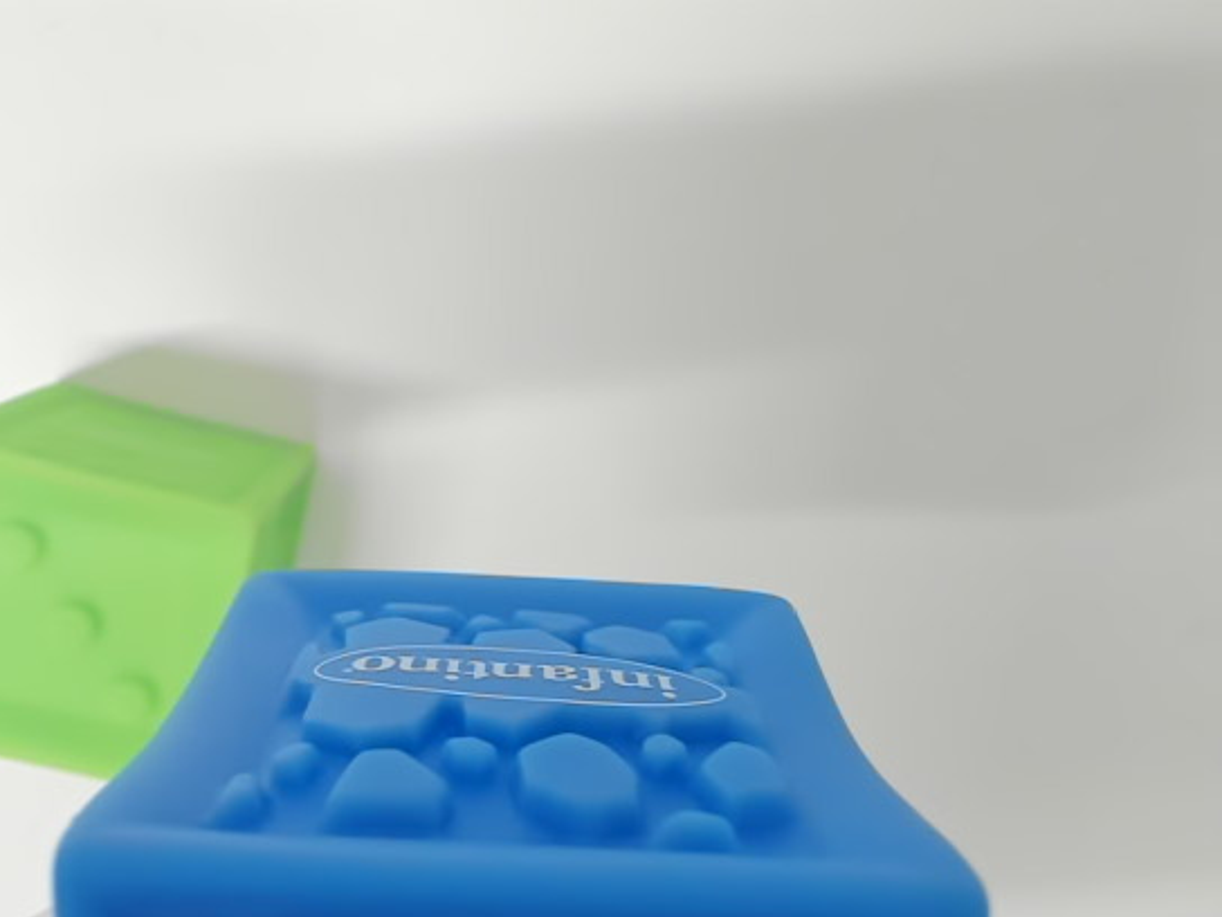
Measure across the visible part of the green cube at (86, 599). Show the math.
Real size ≈ 7.2 cm
Endpoints: (51, 763), (130, 403)
Apparent size = √((130 - 51)² + (763 - 403)²) = 369 px
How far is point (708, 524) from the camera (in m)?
0.239
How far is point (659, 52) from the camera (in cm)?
21.4
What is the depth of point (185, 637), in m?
0.194
